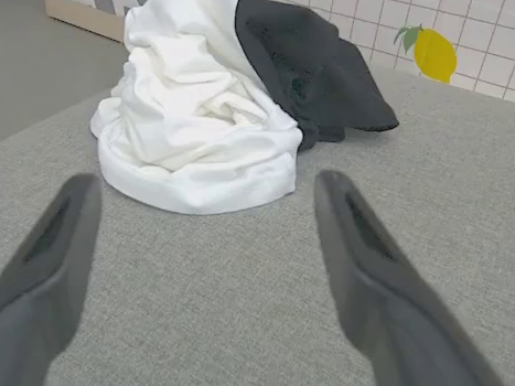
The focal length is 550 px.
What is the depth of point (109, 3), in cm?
140.5
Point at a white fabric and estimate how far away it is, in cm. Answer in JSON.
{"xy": [201, 139], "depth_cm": 33.6}
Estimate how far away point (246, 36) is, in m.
0.35
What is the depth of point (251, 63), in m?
0.35
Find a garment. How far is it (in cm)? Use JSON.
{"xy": [308, 64], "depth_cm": 37.5}
